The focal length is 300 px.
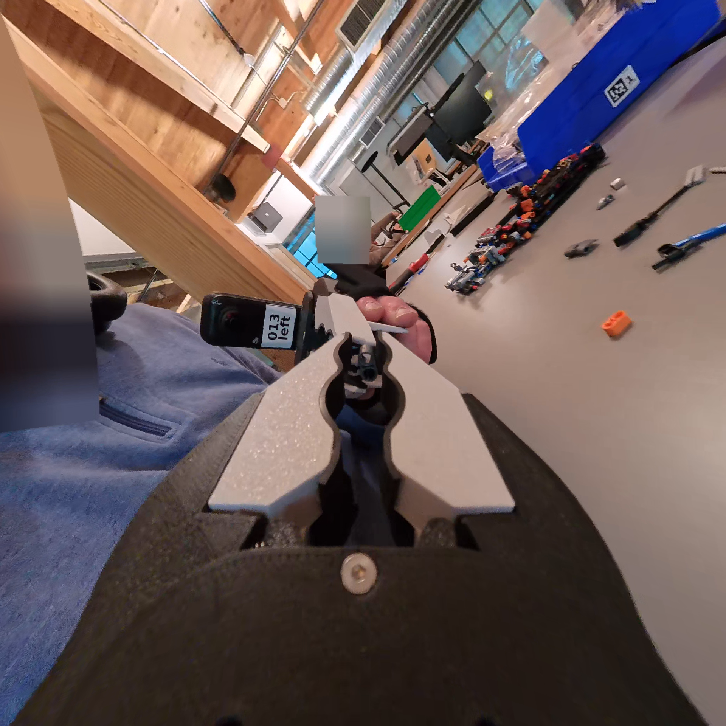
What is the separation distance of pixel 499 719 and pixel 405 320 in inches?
7.52

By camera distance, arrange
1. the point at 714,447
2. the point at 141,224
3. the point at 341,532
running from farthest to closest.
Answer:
the point at 141,224 → the point at 341,532 → the point at 714,447

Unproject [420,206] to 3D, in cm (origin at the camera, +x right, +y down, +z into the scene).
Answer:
(35.9, -97.5, 189.4)

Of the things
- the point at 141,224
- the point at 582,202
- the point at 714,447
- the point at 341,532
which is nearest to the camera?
the point at 714,447

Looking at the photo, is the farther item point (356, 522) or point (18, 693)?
point (356, 522)

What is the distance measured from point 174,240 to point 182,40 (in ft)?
12.190

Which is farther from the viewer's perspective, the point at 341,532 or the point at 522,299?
the point at 522,299

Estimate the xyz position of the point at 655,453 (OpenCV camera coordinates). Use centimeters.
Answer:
(13.0, 4.0, 13.5)

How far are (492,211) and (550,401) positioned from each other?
2.171 ft

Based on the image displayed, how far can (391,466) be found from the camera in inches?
2.81

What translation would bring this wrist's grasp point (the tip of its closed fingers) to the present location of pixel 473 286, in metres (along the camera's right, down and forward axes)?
(0.161, -0.096, 0.290)

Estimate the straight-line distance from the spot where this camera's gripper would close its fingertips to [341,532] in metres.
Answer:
0.163

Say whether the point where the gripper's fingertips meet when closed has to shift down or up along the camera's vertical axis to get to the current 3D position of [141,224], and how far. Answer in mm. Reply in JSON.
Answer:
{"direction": "up", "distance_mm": 315}

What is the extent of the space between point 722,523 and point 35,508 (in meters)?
0.320

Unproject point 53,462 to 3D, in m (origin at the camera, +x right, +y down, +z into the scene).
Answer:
(-0.199, 0.064, 0.195)

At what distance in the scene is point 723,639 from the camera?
0.297 ft

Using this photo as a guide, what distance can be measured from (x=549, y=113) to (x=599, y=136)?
0.090 metres

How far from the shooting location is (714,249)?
0.183 m

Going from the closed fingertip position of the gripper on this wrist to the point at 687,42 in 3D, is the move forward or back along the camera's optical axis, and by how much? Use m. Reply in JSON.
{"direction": "forward", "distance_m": 0.278}

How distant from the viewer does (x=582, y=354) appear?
0.676 feet

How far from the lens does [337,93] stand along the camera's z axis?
420.8cm

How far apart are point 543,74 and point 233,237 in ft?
2.286

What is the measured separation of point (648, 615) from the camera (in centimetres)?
10.5

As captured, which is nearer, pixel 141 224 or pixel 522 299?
pixel 522 299

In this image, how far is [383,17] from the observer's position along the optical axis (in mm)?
3710

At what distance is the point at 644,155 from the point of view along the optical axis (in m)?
0.326

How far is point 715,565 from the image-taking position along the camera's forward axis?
10.1cm
